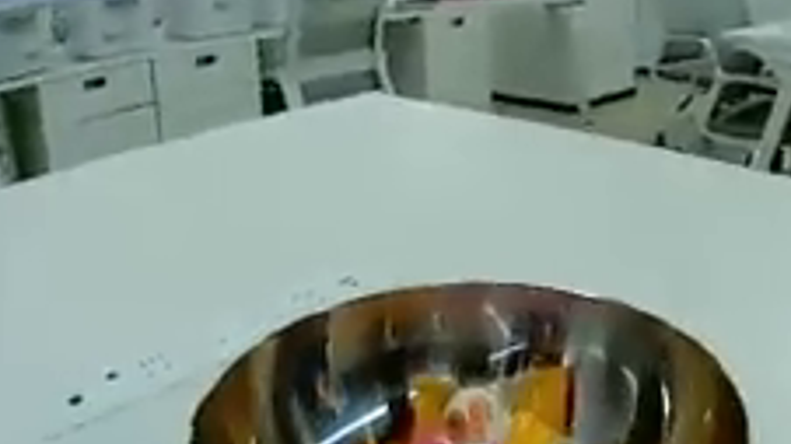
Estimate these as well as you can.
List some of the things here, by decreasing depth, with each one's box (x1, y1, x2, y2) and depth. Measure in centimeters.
- white cabinet: [385, 7, 494, 108]; 302.7 cm
- white cabinet: [154, 35, 259, 140]; 236.4 cm
- white cabinet: [35, 56, 161, 171]; 209.8 cm

